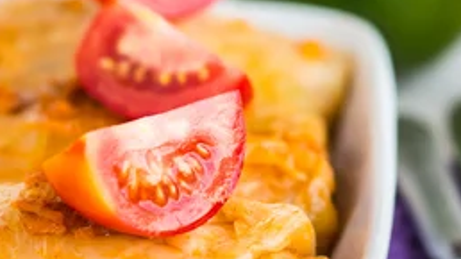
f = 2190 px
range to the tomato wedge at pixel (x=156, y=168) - 16.6 inches
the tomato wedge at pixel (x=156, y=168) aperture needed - 0.9 inches
